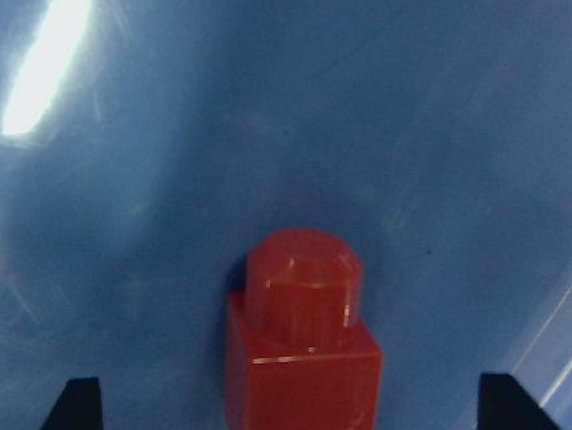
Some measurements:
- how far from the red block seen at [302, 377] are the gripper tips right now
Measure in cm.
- 2 cm
